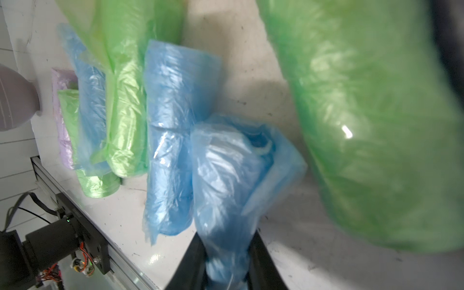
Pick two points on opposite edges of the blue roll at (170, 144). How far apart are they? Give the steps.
Physical size ≈ 9.5 cm
Endpoints: (157, 234), (185, 47)
Apparent size = √((185 - 157)² + (234 - 47)²) = 189 px
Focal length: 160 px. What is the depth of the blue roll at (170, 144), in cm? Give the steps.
Depth = focal length × physical size / apparent size = 160 × 9.5 / 189 = 8.0 cm
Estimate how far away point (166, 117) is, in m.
0.080
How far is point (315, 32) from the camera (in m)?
0.045
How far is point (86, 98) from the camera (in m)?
0.127
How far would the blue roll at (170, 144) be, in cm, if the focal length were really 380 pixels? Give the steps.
Depth = focal length × physical size / apparent size = 380 × 9.5 / 189 = 19.1 cm
